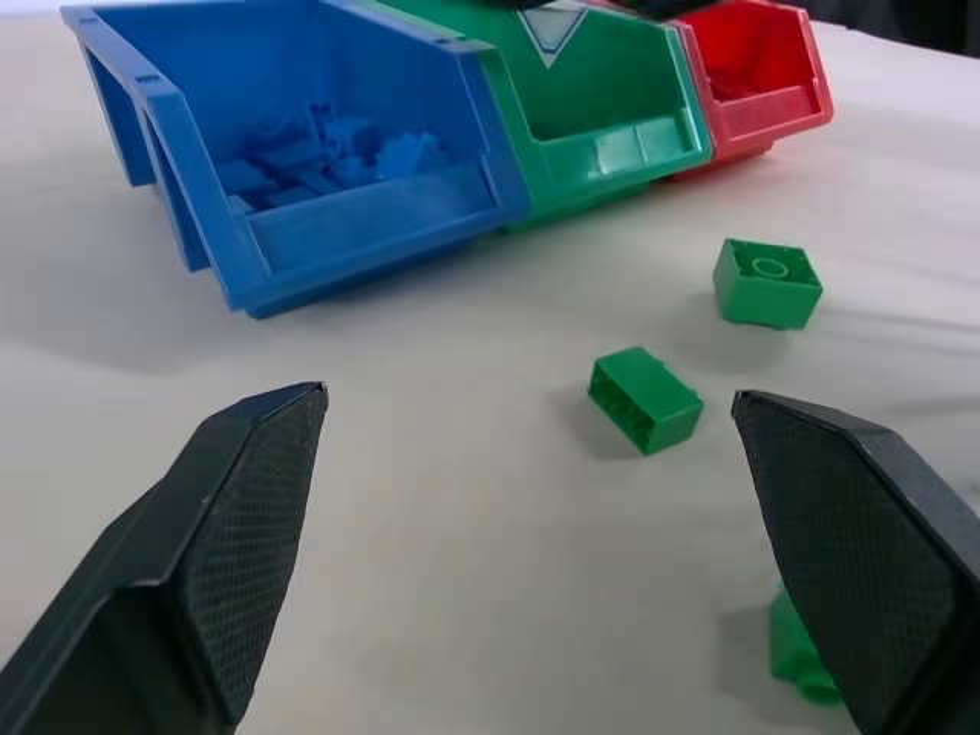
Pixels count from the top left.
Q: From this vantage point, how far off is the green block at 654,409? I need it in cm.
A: 18.2
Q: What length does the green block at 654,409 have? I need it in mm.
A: 36
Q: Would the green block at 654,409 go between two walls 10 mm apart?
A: nope
